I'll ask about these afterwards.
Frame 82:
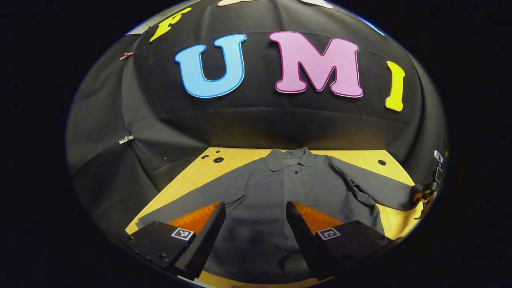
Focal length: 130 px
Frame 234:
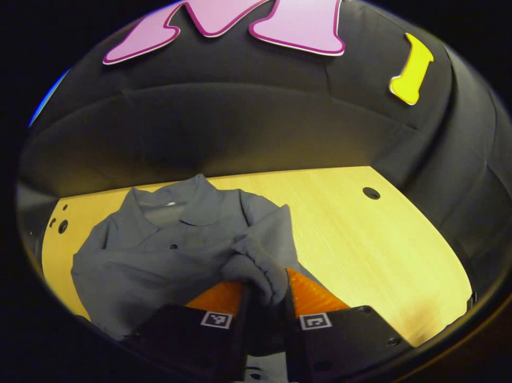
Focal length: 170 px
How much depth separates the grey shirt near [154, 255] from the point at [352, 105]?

Around 4 centimeters

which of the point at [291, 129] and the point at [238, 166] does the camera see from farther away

The point at [238, 166]

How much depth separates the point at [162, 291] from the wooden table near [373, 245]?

Around 6 centimeters

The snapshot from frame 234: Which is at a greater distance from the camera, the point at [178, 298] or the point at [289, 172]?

The point at [289, 172]

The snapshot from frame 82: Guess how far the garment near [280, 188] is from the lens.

Around 40 centimeters

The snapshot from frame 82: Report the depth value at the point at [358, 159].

Around 46 centimeters

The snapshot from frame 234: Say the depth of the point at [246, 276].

Around 11 centimeters

